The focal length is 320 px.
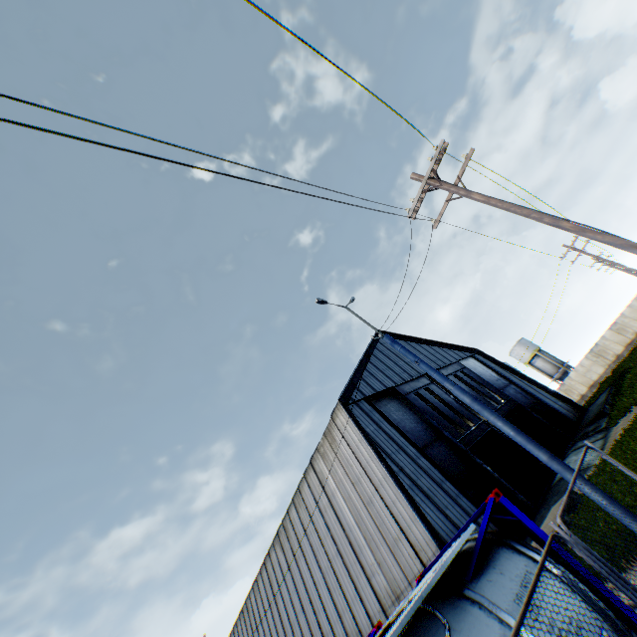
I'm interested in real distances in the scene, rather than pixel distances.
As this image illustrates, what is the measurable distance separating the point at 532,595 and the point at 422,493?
13.2 meters

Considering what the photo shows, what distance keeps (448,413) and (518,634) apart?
21098 mm

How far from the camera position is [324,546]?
20391 millimetres

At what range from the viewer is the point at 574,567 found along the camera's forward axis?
4.77m

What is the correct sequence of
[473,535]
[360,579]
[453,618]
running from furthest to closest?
[360,579] > [473,535] > [453,618]

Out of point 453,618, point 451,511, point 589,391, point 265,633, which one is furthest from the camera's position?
point 589,391

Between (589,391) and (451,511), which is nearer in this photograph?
(451,511)

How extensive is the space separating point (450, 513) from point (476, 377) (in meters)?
16.8

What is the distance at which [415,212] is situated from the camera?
10.4 m

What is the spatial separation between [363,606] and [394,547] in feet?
15.2

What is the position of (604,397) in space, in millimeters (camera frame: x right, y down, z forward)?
(24328, 6727, 27078)

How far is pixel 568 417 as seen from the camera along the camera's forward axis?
29.2m

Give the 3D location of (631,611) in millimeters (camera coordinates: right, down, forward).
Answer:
(4066, 3807, 4137)

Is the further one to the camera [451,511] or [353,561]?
[353,561]

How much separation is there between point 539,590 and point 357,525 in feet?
51.5

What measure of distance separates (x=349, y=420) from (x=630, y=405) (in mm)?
17570

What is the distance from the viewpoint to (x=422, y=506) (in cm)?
1548

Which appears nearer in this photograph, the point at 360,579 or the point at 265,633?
the point at 360,579

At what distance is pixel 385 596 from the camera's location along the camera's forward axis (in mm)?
15914

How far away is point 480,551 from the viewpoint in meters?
4.81

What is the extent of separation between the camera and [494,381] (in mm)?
30578

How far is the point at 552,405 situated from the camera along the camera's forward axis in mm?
30266

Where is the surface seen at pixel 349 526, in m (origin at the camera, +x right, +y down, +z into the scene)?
(1.82, 12.02, 18.45)
